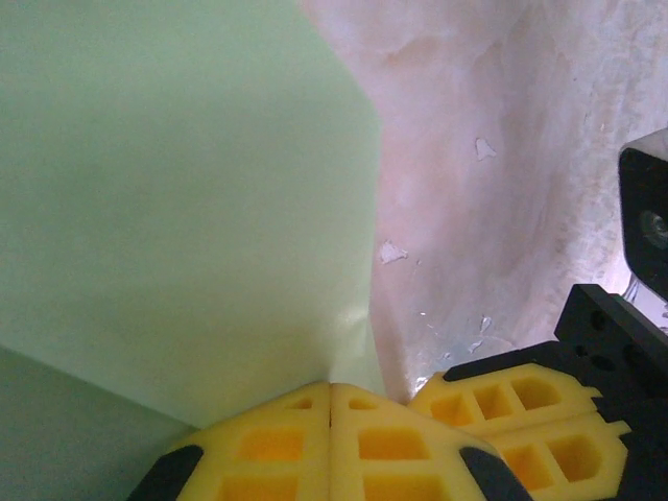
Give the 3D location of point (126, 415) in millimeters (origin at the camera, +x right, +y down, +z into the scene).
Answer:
(-31, 25, 62)

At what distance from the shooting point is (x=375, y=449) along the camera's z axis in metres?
0.072

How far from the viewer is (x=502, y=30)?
12.1cm

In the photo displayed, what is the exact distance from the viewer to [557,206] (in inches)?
7.98

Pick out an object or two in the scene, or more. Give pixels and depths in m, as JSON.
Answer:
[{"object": "paper", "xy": [189, 209], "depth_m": 0.062}]

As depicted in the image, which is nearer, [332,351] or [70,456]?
[70,456]

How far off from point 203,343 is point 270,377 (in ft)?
0.064

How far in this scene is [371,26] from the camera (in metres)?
0.081

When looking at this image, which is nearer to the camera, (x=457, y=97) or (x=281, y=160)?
(x=281, y=160)

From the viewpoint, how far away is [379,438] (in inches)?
2.81

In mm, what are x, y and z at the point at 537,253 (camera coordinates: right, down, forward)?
(100, 0, 194)

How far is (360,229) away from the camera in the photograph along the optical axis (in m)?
0.093

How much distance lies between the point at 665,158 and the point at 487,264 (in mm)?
73

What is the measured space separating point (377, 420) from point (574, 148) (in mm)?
191

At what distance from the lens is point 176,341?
66mm

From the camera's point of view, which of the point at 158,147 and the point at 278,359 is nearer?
the point at 158,147

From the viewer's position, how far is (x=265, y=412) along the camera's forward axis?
7.5 centimetres

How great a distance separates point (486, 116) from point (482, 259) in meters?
0.050
